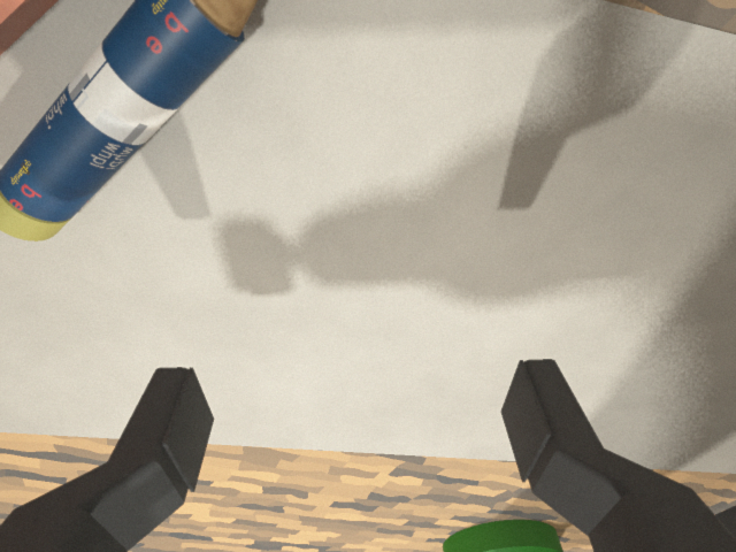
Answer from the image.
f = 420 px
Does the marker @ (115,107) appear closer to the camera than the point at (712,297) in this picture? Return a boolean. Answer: true
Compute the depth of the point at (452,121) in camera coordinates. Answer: 11.6 centimetres
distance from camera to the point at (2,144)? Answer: 11.5 centimetres
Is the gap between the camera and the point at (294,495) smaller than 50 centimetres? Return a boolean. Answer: true
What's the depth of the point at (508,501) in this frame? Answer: 28.8 centimetres
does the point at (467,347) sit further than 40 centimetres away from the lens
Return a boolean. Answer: false
